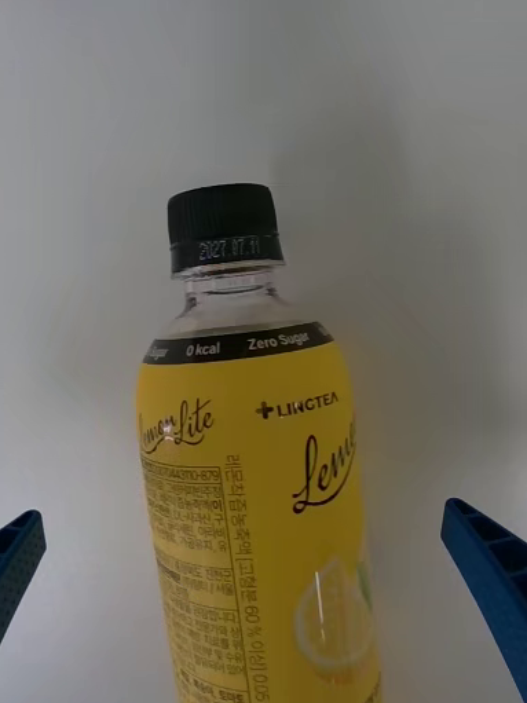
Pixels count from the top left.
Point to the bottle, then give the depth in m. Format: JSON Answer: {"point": [262, 542], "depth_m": 0.13}
